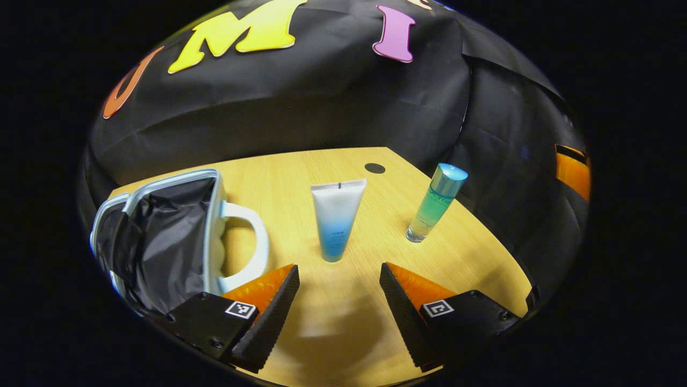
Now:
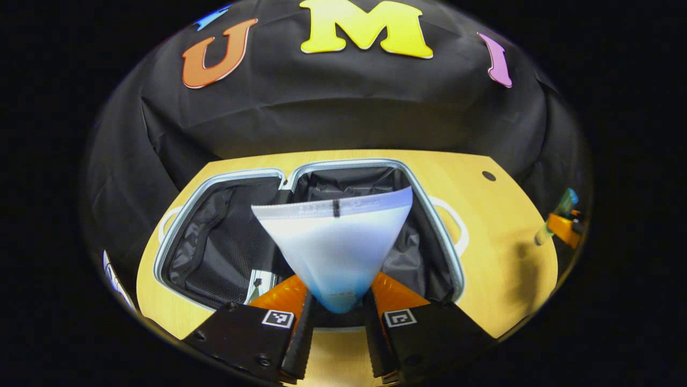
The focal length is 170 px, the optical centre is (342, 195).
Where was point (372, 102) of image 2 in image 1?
[221, 109]
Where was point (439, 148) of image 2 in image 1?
[310, 147]
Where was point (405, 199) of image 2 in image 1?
moved
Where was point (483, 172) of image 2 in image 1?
[367, 165]
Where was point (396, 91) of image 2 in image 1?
[244, 91]
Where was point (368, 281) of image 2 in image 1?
moved
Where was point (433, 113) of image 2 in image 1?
[292, 106]
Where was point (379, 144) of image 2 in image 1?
[236, 153]
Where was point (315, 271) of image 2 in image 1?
moved
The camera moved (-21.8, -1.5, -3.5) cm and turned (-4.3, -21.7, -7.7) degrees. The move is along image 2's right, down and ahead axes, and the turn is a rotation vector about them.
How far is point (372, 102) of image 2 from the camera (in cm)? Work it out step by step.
Same point in image 1: (221, 109)
Lens distortion: too large to triangulate
Depth ≈ 38.1 cm
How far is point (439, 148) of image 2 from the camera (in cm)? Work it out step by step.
Same point in image 1: (310, 147)
Lens distortion: too large to triangulate
Depth ≈ 48.9 cm
